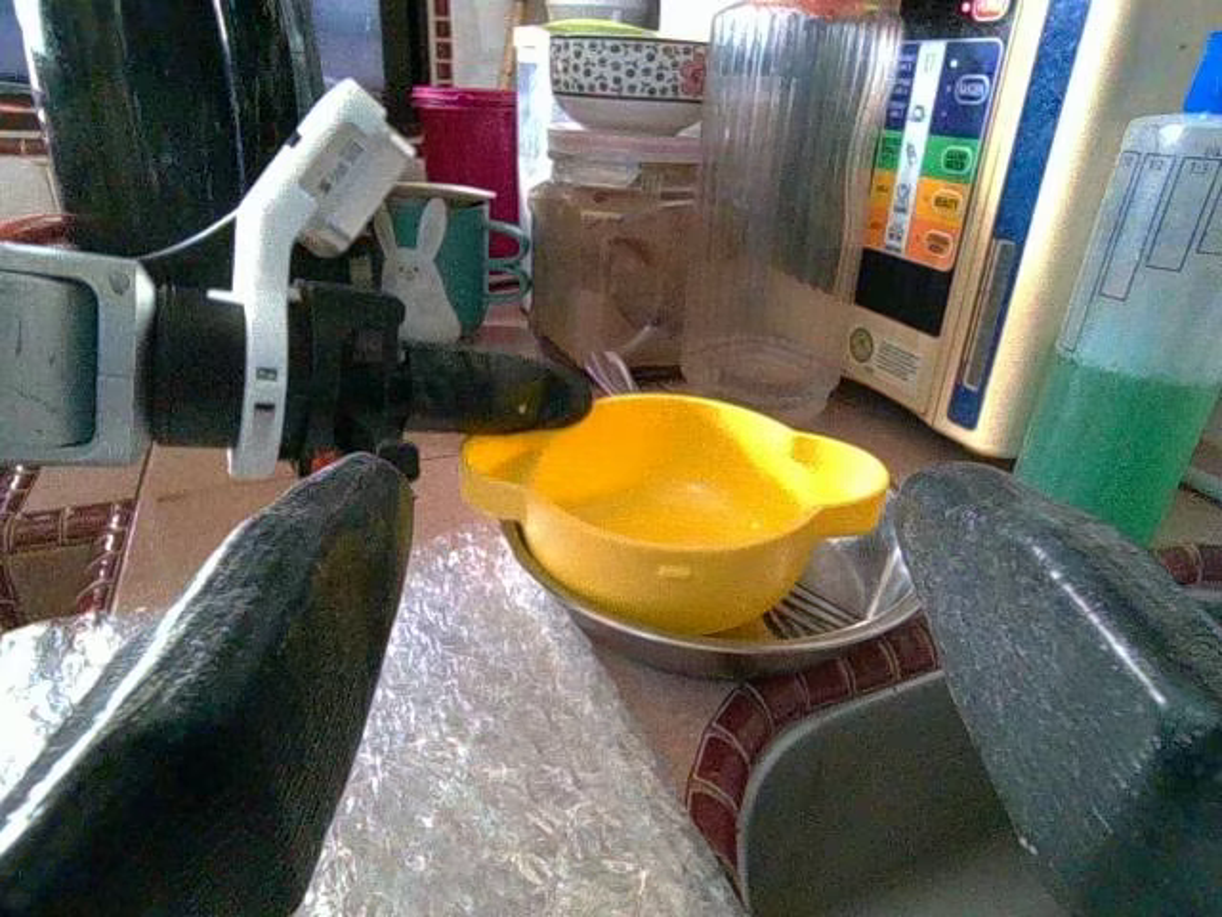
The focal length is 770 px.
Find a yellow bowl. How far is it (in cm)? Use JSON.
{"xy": [680, 511], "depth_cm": 30.5}
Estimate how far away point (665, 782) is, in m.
0.20
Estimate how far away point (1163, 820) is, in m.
0.06
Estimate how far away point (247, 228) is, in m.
0.21
